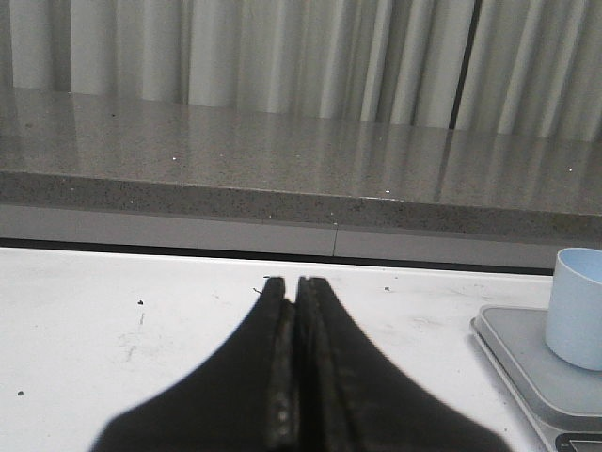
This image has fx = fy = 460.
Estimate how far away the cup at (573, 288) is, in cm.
39.6
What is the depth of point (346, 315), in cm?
10.0
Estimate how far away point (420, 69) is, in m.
1.056
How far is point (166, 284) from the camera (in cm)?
52.1
